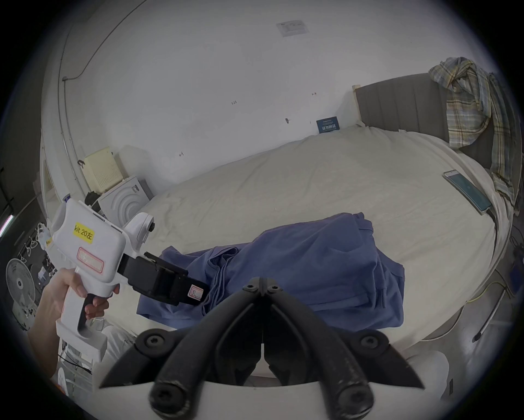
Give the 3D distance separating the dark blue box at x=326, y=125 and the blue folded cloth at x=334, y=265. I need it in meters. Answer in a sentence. As the crow flies, the dark blue box at x=326, y=125 to the blue folded cloth at x=334, y=265 is 1.218 metres.
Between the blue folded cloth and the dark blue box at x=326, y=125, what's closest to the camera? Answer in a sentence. Between the dark blue box at x=326, y=125 and the blue folded cloth, the nearer to the camera turns out to be the blue folded cloth.
